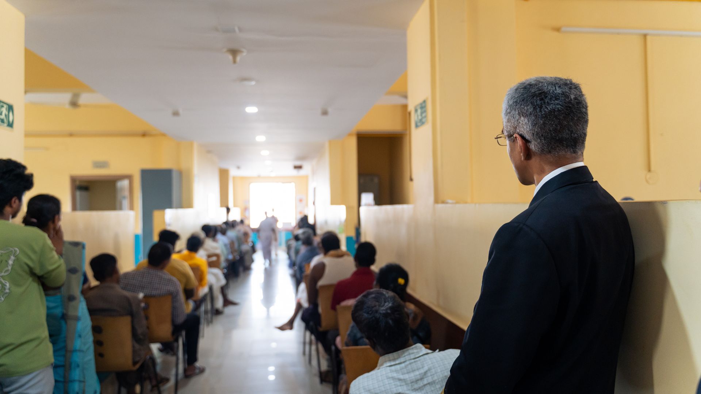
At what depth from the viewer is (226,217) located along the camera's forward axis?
50.4 ft

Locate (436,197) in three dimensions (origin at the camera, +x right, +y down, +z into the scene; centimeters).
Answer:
(54, 0, 301)

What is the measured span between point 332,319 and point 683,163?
116 inches

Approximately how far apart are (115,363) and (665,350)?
9.00 feet

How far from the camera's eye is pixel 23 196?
6.40 feet

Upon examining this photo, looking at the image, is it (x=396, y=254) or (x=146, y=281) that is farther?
(x=396, y=254)

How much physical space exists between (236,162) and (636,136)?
11269 mm

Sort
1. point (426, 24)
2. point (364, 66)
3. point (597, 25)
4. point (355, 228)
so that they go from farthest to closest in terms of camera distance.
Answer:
1. point (355, 228)
2. point (364, 66)
3. point (597, 25)
4. point (426, 24)

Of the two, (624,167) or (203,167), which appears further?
(203,167)

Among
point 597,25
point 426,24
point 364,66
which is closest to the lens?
point 426,24

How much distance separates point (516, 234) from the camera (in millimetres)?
901

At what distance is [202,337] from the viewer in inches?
195

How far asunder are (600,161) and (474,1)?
1.54m

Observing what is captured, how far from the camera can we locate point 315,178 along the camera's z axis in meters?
13.4

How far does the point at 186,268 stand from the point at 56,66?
3660 mm

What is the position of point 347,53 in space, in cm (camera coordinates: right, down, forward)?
(-3, -121, 408)

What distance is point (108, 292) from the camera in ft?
9.29

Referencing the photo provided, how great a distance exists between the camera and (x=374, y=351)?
171 cm

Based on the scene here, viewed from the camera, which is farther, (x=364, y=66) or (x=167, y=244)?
(x=364, y=66)

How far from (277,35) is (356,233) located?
18.1 feet

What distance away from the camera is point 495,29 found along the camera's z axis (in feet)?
10.2

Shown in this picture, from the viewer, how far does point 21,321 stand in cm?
176

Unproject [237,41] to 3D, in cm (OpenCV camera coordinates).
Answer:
(-88, -120, 373)
